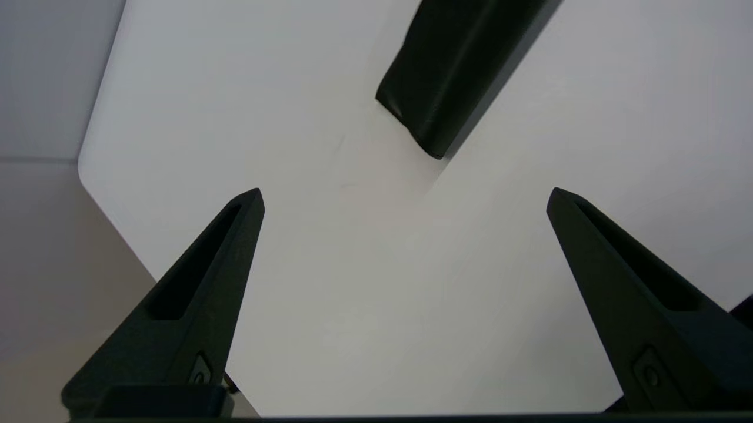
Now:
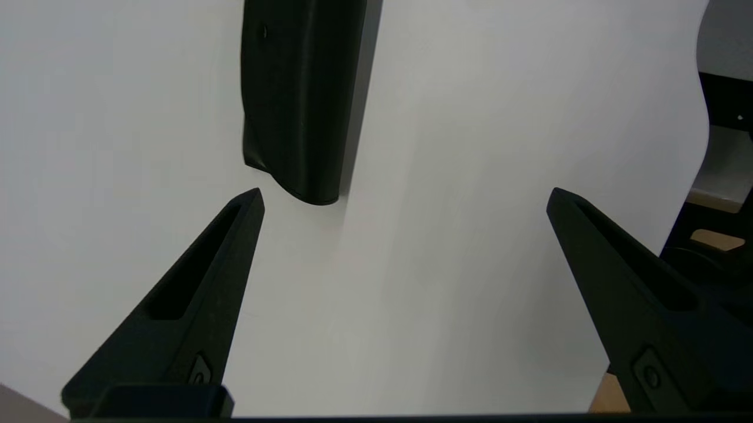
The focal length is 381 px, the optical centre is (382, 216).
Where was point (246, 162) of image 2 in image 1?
[376, 96]
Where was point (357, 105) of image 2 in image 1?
[499, 83]
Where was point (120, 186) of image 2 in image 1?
[261, 76]
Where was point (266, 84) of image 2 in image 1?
[435, 33]
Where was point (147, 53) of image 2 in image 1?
out of view
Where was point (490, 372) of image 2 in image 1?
[509, 360]
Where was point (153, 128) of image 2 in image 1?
[311, 38]
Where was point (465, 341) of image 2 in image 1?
[499, 323]
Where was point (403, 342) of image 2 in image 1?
[443, 302]
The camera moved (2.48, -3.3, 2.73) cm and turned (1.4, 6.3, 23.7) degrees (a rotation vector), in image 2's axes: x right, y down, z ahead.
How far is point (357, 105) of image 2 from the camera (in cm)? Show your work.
In image 1: (499, 83)
Lens distortion: small
Corrected for the turn = (499, 83) rotated by (-1.4, -6.3, -23.7) degrees = (396, 69)
Disparity in x = 396 - 357 = 39 px
Pixels from centre = 396 - 382 = 14 px
Depth = (focal length * move right - pixels from centre * move ahead) / disparity = (381 * 2.48 - 14 * 2.73) / 39 = (944.88 - 38.22) / 39 = 906.66 / 39 = 23.2 cm
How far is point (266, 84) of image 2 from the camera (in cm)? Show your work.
In image 1: (435, 33)
Lens distortion: small
Corrected for the turn = (435, 33) rotated by (-1.4, -6.3, -23.7) degrees = (318, 47)
Disparity in x = 318 - 266 = 52 px
Pixels from centre = 318 - 382 = -64 px
Depth = (focal length * move right - pixels from centre * move ahead) / disparity = (381 * 2.48 - (-64) * 2.73) / 52 = (944.88 - (-174.72)) / 52 = 1119.6 / 52 = 21.5 cm
